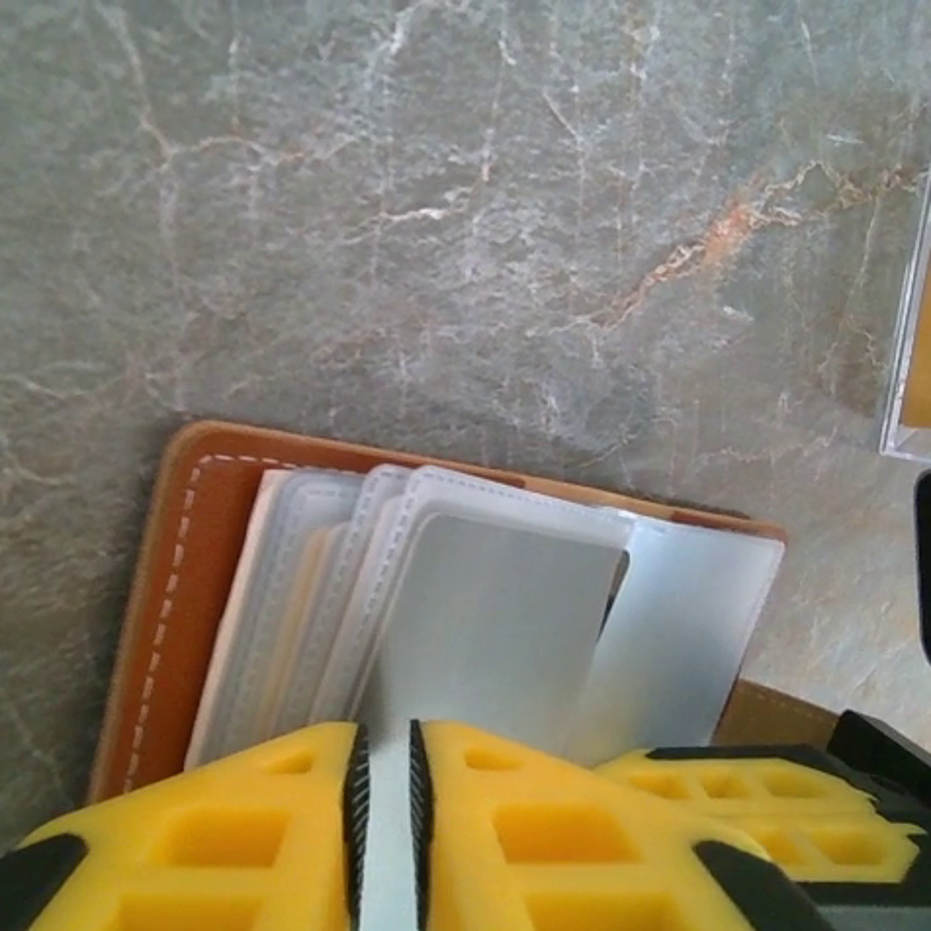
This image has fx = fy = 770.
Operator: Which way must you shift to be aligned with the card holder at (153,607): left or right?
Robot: Left.
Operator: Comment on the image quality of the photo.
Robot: Slightly soft and grainy, but clear enough
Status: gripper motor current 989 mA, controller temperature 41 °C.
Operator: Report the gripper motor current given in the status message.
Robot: 989 mA
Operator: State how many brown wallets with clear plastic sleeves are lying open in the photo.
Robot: There is one.
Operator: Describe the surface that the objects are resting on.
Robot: It is a grey, stone-look surface with pale and rusty veins.
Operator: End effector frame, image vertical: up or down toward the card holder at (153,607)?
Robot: Up.
